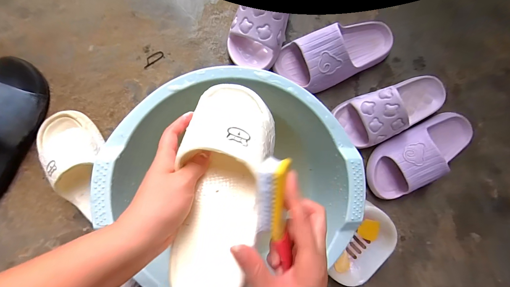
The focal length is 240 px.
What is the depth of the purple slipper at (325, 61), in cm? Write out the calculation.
Edges: (281, 75), (390, 28)
Physical size across the view ≈ 23.8 cm
Size in the image = √((390 − 281)² + (75 − 28)²) = 119 px
Depth = focal length × physical size / size in the image = 240 × 23.8 / 119 = 48.0 cm
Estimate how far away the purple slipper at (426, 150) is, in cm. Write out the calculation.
Edges: (368, 183), (472, 127)
Physical size across the view ≈ 24.4 cm
Size in the image = √((472 − 368)² + (183 − 127)²) = 118 px
Depth = focal length × physical size / size in the image = 240 × 24.4 / 118 = 49.6 cm
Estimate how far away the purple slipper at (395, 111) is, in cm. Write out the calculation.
Edges: (345, 131), (441, 82)
Physical size across the view ≈ 22.0 cm
Size in the image = √((441 − 345)² + (131 − 82)²) = 108 px
Depth = focal length × physical size / size in the image = 240 × 22.0 / 108 = 48.9 cm
